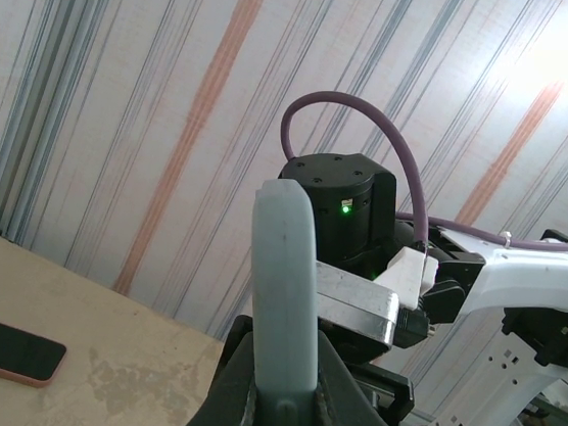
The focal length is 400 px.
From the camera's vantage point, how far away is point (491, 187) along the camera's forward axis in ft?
2.42

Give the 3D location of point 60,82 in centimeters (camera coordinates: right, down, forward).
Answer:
(-38.8, -22.8, 67.9)

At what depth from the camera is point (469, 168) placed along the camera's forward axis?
0.73 m

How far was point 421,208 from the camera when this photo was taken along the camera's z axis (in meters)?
0.21

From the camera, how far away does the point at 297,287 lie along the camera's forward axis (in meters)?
0.07

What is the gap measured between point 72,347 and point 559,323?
612 mm

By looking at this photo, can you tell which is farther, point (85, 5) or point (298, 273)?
point (85, 5)

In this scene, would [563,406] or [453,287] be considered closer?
[453,287]

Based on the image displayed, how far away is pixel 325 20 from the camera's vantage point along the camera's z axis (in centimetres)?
66.3

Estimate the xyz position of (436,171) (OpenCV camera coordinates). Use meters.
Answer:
(0.279, -0.077, 0.731)

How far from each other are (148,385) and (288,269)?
594 mm

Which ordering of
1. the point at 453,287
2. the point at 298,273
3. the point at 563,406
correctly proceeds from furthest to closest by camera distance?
the point at 563,406 → the point at 453,287 → the point at 298,273

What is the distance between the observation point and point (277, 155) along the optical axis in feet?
2.36

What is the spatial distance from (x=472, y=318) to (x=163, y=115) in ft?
2.37

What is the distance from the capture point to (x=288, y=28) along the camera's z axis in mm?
666

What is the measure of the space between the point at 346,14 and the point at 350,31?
2.7cm

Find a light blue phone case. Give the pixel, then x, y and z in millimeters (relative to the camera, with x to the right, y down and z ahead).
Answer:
(283, 276), at (0, 11, 68)

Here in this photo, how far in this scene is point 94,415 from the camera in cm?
49.1
